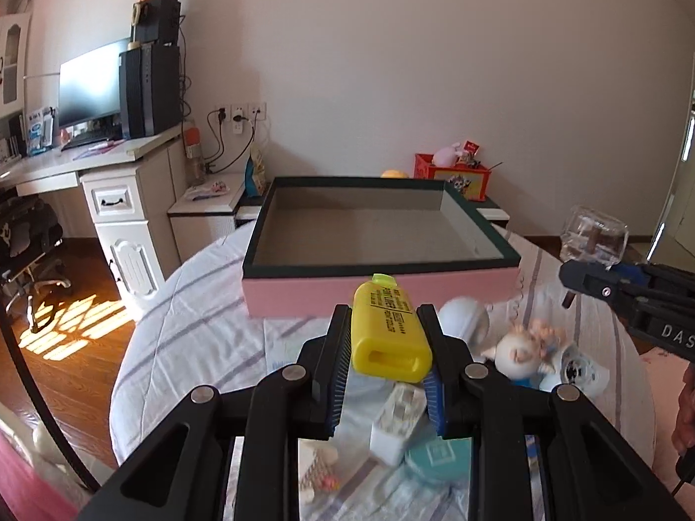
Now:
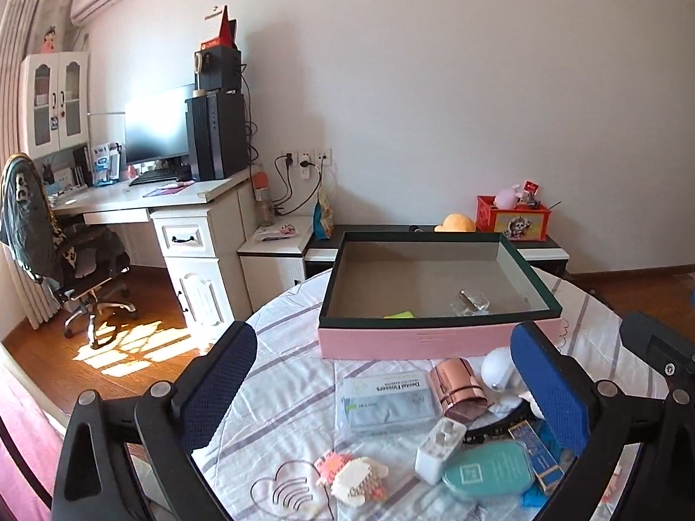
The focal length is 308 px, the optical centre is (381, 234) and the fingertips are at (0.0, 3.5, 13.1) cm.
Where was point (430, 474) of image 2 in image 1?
[390, 455]
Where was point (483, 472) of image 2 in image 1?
[455, 449]
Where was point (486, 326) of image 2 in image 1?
[438, 275]
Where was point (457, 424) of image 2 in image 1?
[417, 392]
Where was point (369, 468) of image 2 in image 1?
[314, 453]
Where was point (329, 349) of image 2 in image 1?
[256, 305]
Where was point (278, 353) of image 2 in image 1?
[200, 313]
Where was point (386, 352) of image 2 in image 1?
[322, 307]
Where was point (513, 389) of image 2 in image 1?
[476, 347]
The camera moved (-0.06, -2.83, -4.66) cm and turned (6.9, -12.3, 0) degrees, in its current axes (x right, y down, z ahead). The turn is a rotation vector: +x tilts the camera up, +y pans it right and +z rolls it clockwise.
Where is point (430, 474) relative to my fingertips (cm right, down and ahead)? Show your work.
In image 1: (390, 455)
Lens distortion: too large to triangulate
Estimated depth ≈ 18.0 cm
Right of the camera ≈ 3.8 cm
Down from the camera ≈ 18.4 cm
Offset = (right, down, depth) − fingertips = (3.8, 18.4, 18.0) − (0.0, 3.5, 13.1) = (3.8, 14.9, 4.9) cm
Between the fingers? no
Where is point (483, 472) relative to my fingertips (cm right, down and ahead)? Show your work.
In image 1: (455, 449)
Lens distortion: too large to triangulate
Estimated depth ≈ 17.0 cm
Right of the camera ≈ 7.7 cm
Down from the camera ≈ 17.9 cm
Offset = (right, down, depth) − fingertips = (7.7, 17.9, 17.0) − (0.0, 3.5, 13.1) = (7.7, 14.4, 3.9) cm
Between the fingers? no
